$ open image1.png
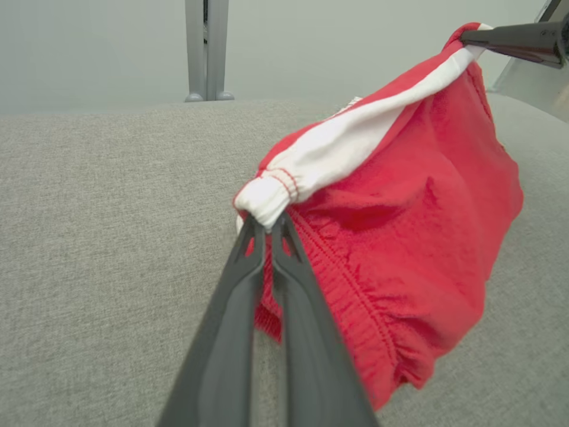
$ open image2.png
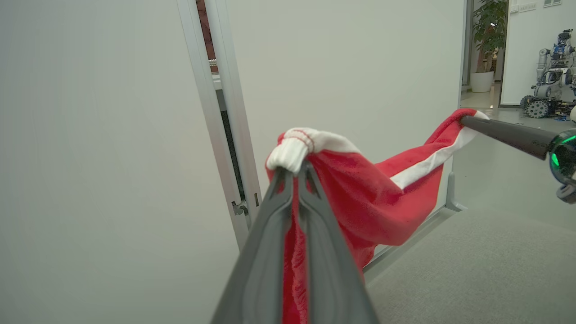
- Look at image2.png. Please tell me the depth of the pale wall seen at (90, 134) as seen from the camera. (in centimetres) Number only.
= 34.3
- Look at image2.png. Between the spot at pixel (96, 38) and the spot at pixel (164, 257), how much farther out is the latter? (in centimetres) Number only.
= 10.4
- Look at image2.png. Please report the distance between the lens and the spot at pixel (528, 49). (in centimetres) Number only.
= 265.0
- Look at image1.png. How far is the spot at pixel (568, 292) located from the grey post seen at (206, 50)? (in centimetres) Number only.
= 61.5
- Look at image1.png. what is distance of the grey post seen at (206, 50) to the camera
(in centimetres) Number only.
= 54.6
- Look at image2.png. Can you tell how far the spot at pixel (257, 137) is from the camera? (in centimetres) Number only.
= 49.7
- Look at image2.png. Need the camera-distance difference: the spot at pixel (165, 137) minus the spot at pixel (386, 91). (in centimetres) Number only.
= -29.2
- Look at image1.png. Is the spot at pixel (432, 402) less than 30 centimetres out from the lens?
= Yes
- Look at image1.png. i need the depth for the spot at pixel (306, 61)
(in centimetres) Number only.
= 65.3
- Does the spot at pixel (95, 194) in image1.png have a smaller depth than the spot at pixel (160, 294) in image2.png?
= Yes
